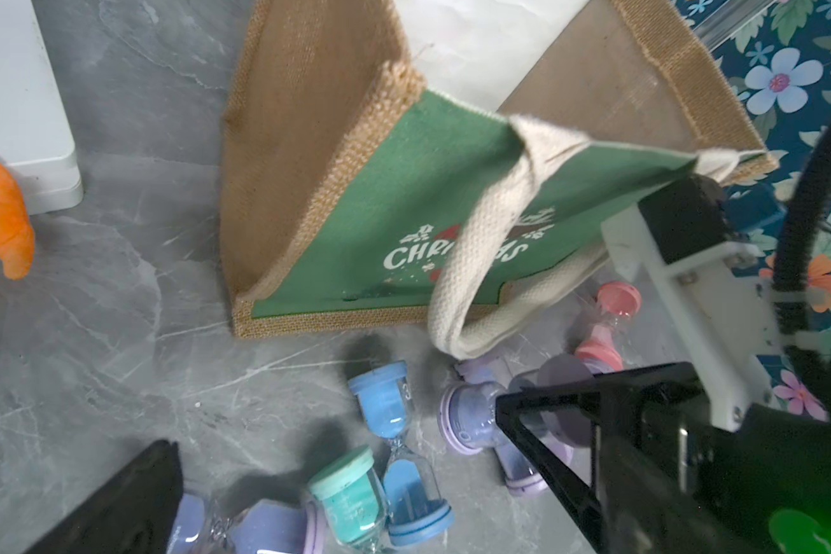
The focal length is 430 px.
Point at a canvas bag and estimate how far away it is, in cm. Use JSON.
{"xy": [398, 182], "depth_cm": 16.0}
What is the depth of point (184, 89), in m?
0.361
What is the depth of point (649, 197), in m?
0.184
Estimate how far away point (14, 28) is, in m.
0.262
